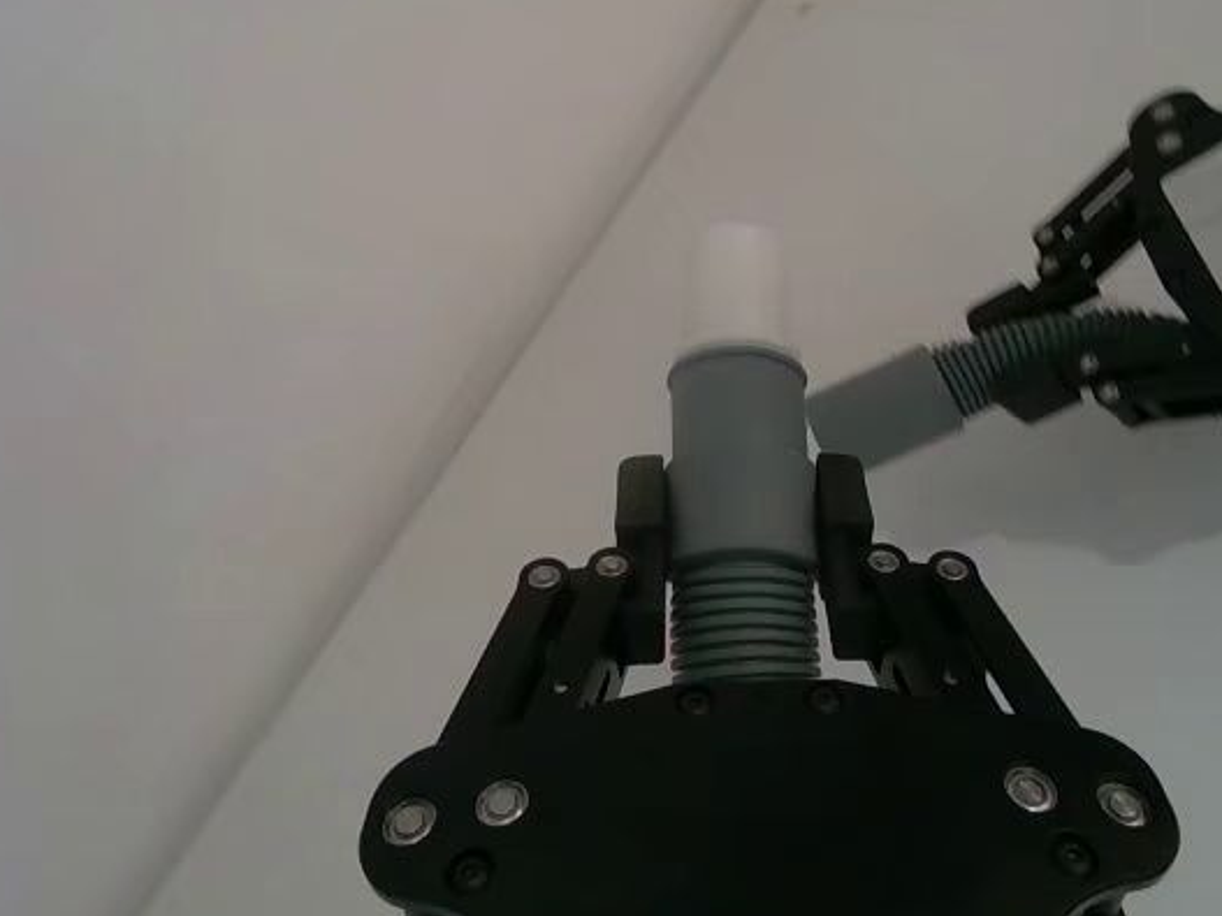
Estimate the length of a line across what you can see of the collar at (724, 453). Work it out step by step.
Real span ≈ 2.3 cm
Opposite edges: (673, 455), (807, 452)
Apparent span = sqrt((807 - 673)^2 + (455 - 452)^2) = 134 px
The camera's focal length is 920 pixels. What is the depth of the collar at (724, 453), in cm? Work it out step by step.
Distance = focal length * real span / apparent span = 920 * 2.3 / 134 = 15.8 cm
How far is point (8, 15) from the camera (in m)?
0.245
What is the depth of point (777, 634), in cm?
13.9
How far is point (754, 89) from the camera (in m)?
0.456
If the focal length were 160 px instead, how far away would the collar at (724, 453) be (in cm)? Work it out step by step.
Distance = focal length * real span / apparent span = 160 * 2.3 / 134 = 2.7 cm
